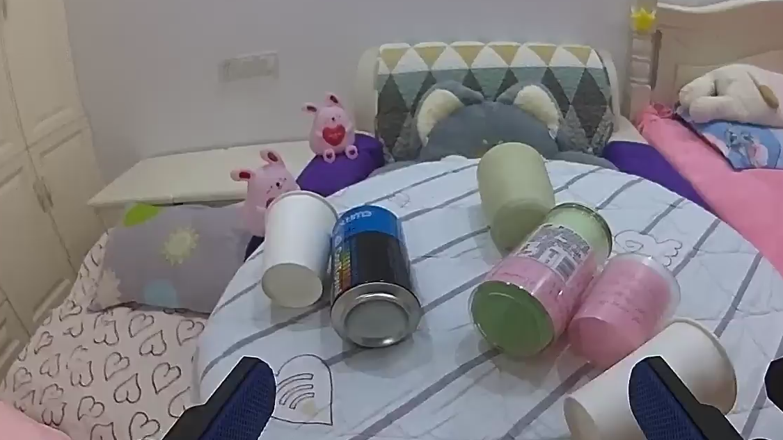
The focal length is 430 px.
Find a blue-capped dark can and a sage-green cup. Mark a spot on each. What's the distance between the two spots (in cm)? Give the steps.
Blue-capped dark can: at (375, 305), depth: about 28.4 cm
Sage-green cup: at (514, 185), depth: about 40.2 cm
Offset across the image: about 14.6 cm
Depth offset = 40.2 - 28.4 = 11.8 cm
Distance = sqrt(offset across the image^2 + depth offset^2) = sqrt(14.6^2 + 11.8^2) = 18.8 cm
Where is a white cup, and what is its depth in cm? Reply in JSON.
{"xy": [298, 220], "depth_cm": 35.2}
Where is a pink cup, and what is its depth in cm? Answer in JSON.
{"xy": [630, 302], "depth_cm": 26.4}
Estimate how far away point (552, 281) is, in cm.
27.9
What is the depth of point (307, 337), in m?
0.313
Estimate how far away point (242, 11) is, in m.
1.163
